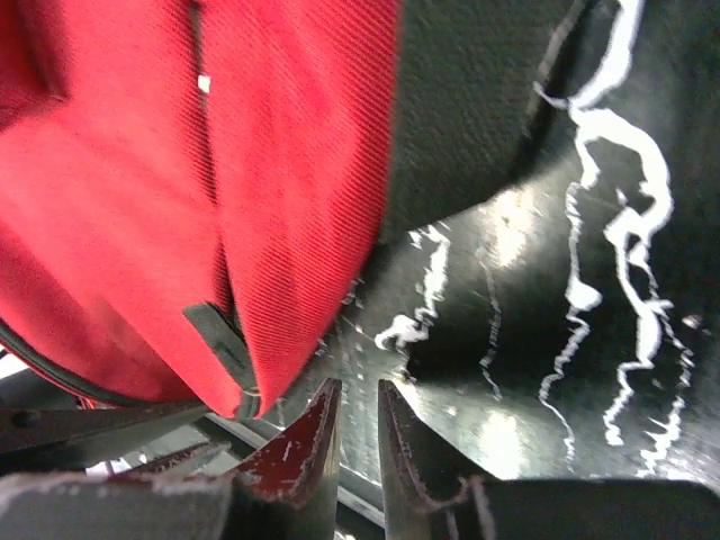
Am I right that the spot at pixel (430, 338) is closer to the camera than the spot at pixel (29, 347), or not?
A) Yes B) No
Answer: A) Yes
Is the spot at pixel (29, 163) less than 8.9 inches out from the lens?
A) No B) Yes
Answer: B) Yes
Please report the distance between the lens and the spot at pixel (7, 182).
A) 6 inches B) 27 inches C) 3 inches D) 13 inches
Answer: A) 6 inches
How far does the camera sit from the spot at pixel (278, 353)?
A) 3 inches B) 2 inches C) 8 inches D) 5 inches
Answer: D) 5 inches
